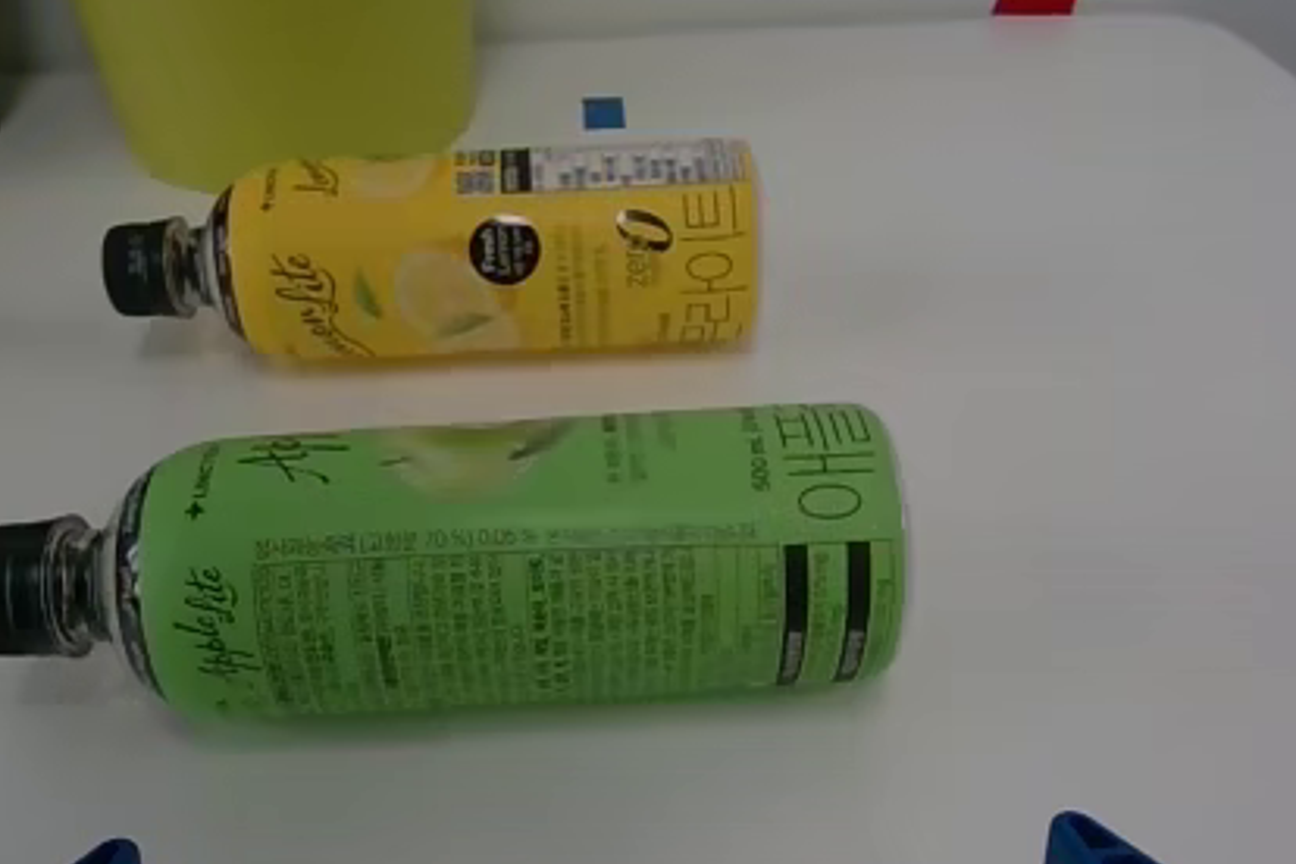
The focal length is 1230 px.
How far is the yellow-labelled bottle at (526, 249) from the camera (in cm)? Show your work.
Physical size ≈ 20.2 cm
Edge pixels: (104, 270), (754, 239)
Size in pixels = sqrt((754 - 104)^2 + (270 - 239)^2) = 651 px
Depth = focal length * physical size / size in pixels = 1230 * 20.2 / 651 = 38.2 cm
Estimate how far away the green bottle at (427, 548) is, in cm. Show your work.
Physical size ≈ 5.9 cm
Edge pixels: (420, 430), (438, 705)
Size in pixels = sqrt((438 - 420)^2 + (705 - 430)^2) = 276 px
Depth = focal length * physical size / size in pixels = 1230 * 5.9 / 276 = 26.3 cm
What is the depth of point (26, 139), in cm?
56.8
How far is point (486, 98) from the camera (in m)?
0.587
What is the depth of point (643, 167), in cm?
37.1
